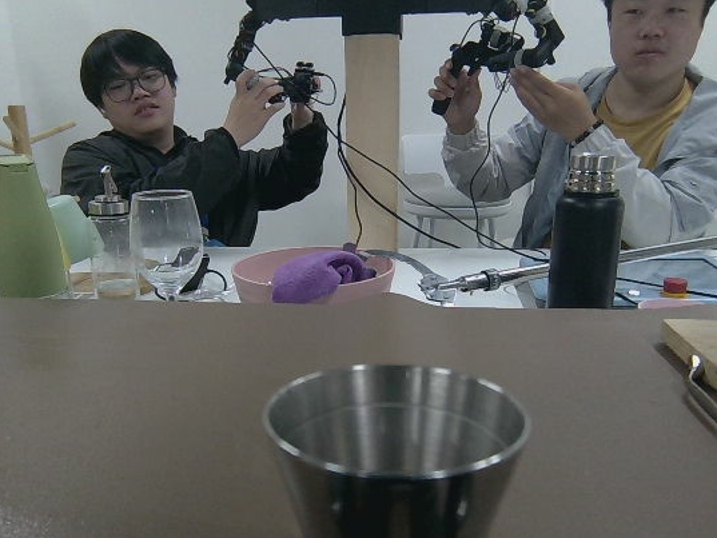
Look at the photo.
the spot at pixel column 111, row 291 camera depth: 32.2 in
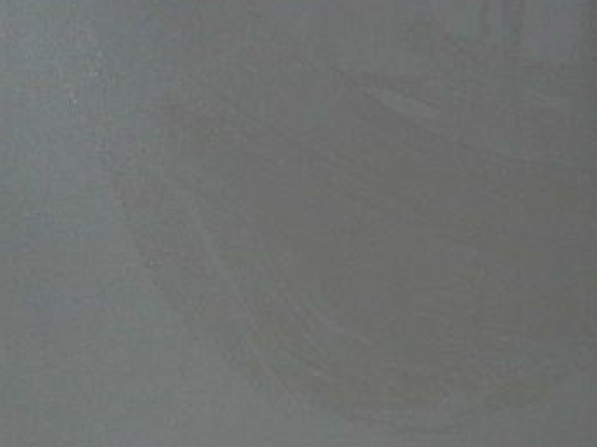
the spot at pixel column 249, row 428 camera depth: 14.1 in
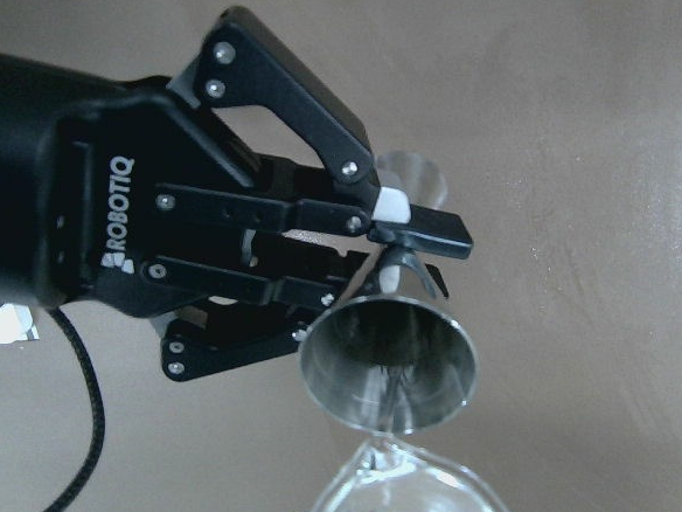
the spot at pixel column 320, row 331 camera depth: 5.8 in
